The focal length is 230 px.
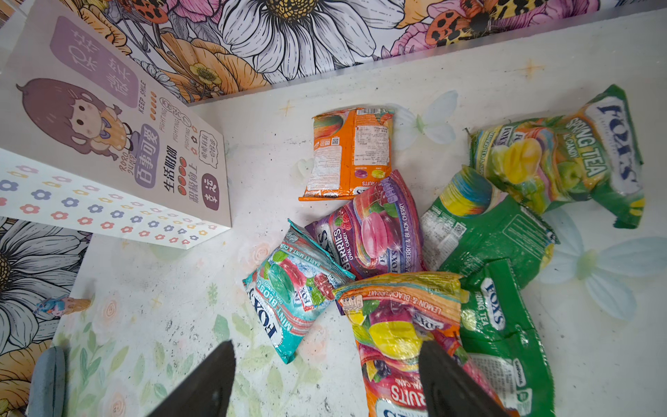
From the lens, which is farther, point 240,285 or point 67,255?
point 67,255

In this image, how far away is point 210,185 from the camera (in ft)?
1.36

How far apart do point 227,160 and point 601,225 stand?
0.56m

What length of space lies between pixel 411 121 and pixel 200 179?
13.89 inches

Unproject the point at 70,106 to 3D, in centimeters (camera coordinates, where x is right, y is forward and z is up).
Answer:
(-27.0, 24.7, 11.4)

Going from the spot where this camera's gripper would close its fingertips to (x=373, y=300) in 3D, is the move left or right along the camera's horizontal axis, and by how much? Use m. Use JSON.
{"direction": "right", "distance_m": 0.046}

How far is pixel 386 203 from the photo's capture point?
28.0 cm

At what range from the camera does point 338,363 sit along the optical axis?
29.8cm

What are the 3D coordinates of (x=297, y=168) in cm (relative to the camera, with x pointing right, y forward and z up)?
(-5.1, 40.7, 8.5)

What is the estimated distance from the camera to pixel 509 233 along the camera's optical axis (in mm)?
221

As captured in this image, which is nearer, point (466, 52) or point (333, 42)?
point (466, 52)

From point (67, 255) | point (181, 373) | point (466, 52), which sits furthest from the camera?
point (67, 255)

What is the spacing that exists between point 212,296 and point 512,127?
0.48 metres

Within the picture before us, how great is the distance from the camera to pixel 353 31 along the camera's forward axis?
0.39 metres

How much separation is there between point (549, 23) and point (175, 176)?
574 millimetres

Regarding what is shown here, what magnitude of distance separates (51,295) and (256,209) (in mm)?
609

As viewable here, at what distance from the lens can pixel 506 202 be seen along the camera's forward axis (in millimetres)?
223

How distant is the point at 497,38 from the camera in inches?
13.62

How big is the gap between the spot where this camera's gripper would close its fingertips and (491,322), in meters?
0.19

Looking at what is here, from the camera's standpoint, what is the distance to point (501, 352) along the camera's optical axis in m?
0.21

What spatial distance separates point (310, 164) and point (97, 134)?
0.27 meters

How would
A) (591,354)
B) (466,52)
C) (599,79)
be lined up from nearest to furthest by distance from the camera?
(591,354) → (599,79) → (466,52)

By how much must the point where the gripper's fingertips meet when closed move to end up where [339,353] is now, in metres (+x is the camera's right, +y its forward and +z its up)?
(0.017, 0.207, -0.110)

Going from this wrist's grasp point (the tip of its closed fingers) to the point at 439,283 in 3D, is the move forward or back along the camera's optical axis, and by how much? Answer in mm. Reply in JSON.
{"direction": "forward", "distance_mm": 106}

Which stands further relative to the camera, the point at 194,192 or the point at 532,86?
the point at 194,192

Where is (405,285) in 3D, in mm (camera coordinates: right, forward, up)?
(71, 212, -55)

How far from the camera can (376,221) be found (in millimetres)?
279
